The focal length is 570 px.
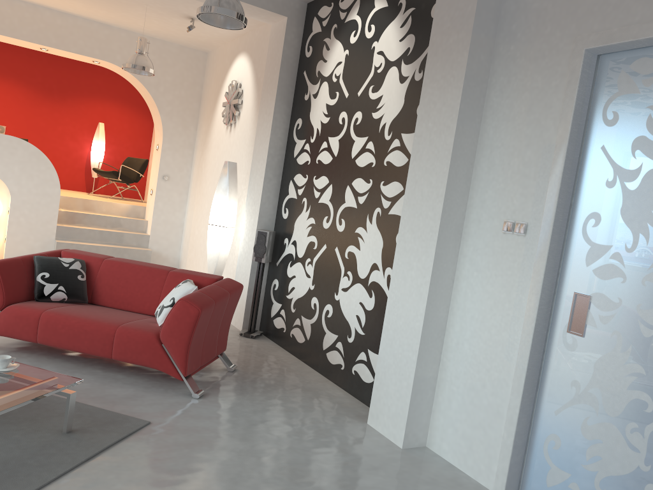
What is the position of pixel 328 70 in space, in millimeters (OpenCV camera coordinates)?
(21, -1650, 5349)

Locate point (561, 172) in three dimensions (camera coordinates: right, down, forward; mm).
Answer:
(1248, -384, 3003)

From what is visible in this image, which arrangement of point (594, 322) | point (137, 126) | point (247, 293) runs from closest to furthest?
point (594, 322), point (247, 293), point (137, 126)

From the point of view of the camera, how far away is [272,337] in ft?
19.1

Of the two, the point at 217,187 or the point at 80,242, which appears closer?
the point at 217,187

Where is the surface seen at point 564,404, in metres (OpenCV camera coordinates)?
(1.25, 0.84, 2.98)

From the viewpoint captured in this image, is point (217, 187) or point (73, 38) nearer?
point (217, 187)

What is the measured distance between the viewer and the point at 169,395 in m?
3.92

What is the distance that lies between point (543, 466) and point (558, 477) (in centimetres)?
10

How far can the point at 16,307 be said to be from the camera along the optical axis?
413 cm

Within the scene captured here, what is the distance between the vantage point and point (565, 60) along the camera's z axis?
121 inches

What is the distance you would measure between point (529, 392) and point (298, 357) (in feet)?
8.54

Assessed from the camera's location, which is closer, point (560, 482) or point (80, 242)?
point (560, 482)

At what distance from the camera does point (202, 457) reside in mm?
3094

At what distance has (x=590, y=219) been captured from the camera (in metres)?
2.96

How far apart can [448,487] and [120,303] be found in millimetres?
2913

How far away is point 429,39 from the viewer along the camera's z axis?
4.10 meters

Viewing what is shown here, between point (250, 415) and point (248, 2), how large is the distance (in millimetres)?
3961

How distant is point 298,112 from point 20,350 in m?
3.33

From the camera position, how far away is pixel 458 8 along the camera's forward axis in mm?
3558

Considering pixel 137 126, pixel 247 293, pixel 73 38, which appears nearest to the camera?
pixel 247 293

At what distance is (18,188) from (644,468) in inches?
308

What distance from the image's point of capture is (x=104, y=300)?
465 centimetres
